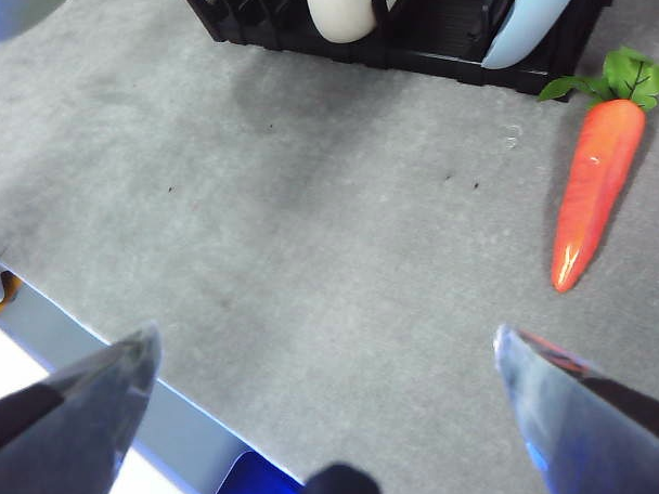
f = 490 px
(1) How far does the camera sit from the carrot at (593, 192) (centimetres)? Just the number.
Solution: 32.5
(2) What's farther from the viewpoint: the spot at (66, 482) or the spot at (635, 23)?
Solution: spot at (635, 23)
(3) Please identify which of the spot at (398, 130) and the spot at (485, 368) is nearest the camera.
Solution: spot at (485, 368)
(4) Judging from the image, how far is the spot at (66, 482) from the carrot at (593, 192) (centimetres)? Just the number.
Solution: 33.3
